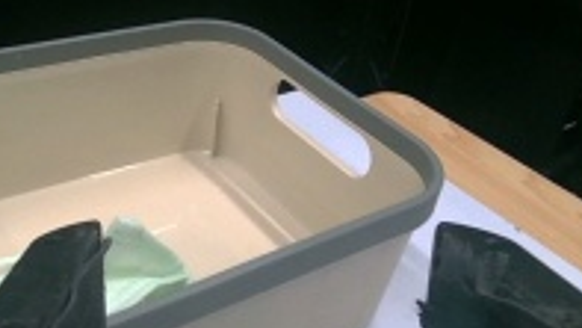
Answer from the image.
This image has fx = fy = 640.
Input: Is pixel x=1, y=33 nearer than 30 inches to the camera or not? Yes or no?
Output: no
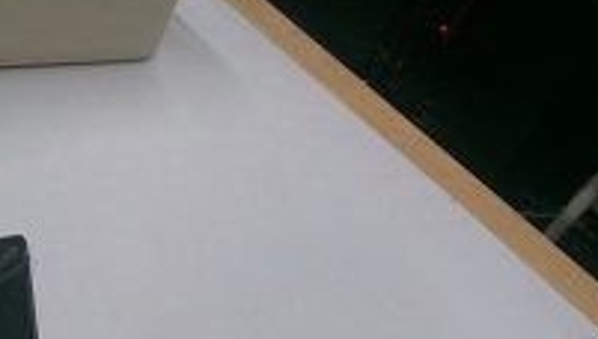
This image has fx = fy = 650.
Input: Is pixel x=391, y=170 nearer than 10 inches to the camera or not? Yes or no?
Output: no
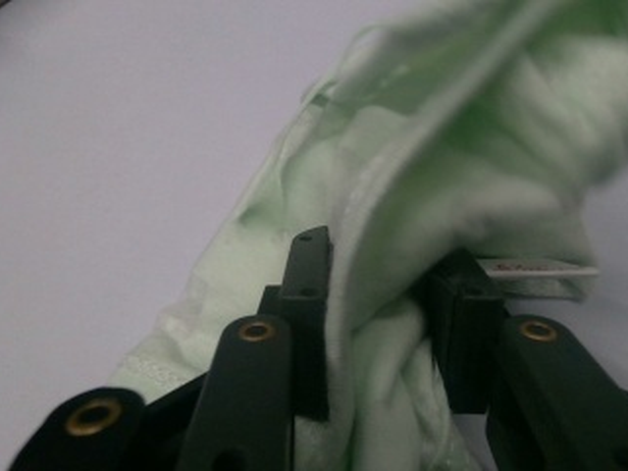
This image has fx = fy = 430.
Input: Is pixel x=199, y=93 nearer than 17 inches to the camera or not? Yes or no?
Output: yes
